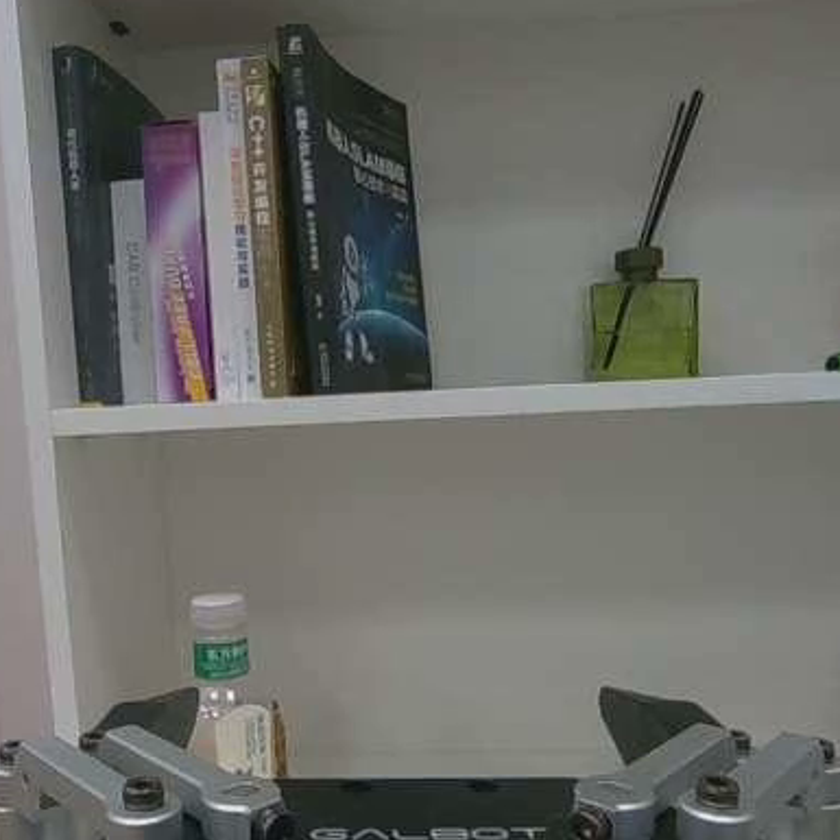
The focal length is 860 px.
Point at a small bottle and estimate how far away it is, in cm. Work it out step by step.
Pixel: (655, 341)
Edges: (590, 313), (697, 313)
Size in pixels = 697 - 590 = 107 px
True size ≈ 9.1 cm
Depth = focal length · true size / size in pixels = 860 · 9.1 / 107 = 73.1 cm
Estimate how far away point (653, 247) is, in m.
0.734
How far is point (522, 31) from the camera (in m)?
0.751
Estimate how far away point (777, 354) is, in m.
0.774
